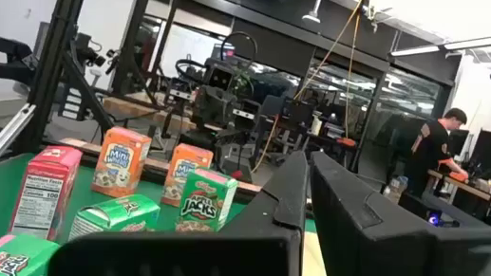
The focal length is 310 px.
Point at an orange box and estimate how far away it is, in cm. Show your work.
Position in the image: (126, 145)
Opposite edges: (99, 156), (141, 169)
Size in the image = √((141 - 99)² + (169 - 156)²) = 44 px
True size ≈ 7.9 cm
Depth = focal length · true size / size in the image = 310 · 7.9 / 44 = 55.7 cm
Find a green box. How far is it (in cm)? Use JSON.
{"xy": [16, 255], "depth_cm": 25.6}
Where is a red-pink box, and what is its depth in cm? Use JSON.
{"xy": [46, 188], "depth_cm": 35.8}
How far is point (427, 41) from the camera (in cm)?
495.9
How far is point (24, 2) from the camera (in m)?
3.008
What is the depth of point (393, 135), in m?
4.885
